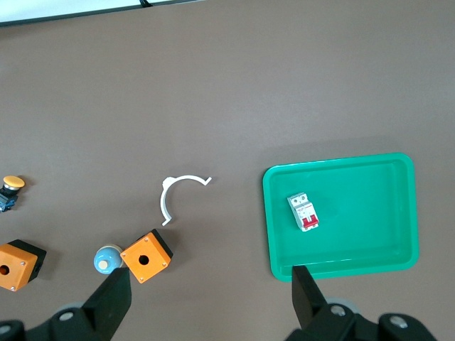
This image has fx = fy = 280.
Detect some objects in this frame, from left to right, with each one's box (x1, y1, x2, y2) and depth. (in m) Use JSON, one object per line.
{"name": "orange and black box", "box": [0, 239, 46, 291], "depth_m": 0.581}
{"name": "blue round push button", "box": [94, 244, 124, 274], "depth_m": 0.596}
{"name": "white curved plastic part", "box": [160, 175, 212, 226], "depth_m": 0.616}
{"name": "green plastic tray", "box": [263, 153, 419, 281], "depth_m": 0.629}
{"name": "white circuit breaker", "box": [287, 193, 319, 232], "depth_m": 0.577}

